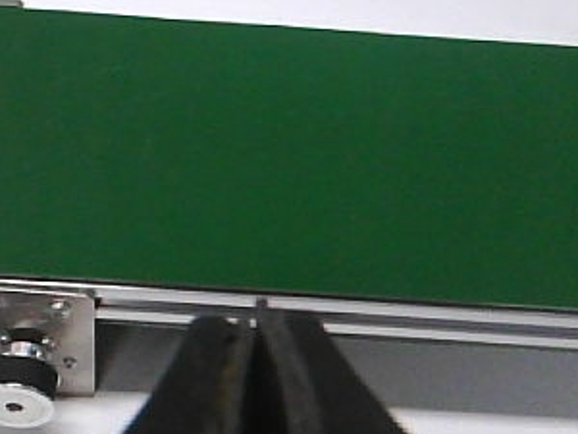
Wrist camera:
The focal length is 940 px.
1. whether the surface at 243,373 is farther from the viewer than the surface at 199,39
Answer yes or no.
no
2. Is the surface at 22,120 at less than 9 inches from the camera? Answer yes or no.
no
3. Camera-to-surface at 459,205 range? In inches, please. A rough figure will do. Don't use digits.
fifteen inches
4. How much distance separates the camera from the surface at 507,182? In inches, please. A rough figure will do. Don't use digits.
fifteen inches
5. I need to know if the surface at 368,132 is closer than 30 inches to the camera. Answer yes or no.
yes
6. Is the surface at 397,126 less than 6.3 inches away from where the picture was taken? Answer yes or no.
no
